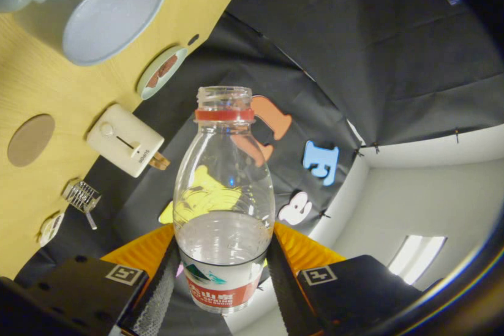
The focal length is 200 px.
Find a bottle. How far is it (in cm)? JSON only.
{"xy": [222, 199], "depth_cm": 9.4}
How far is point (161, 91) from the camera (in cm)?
73.7
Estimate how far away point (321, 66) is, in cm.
89.5
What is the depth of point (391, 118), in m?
0.930
